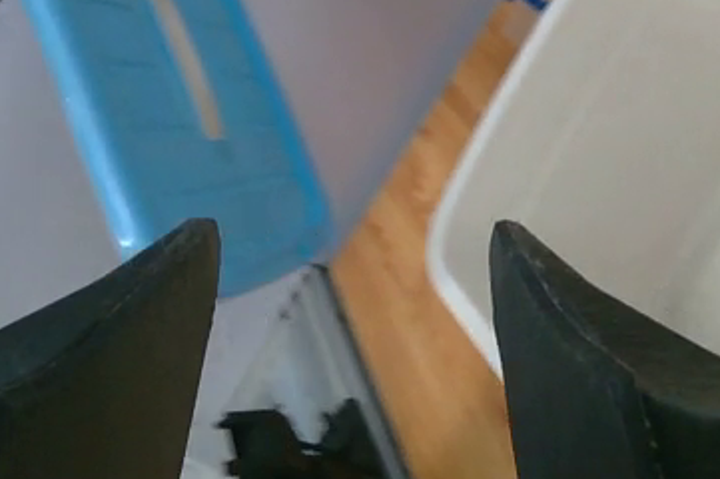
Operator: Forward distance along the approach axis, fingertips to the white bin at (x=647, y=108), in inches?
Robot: 9.2in
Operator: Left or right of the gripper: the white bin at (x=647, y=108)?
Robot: Right
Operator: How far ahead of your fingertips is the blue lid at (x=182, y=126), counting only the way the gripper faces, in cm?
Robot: 21.0cm
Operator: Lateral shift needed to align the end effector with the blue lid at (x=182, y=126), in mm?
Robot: 111mm to the left
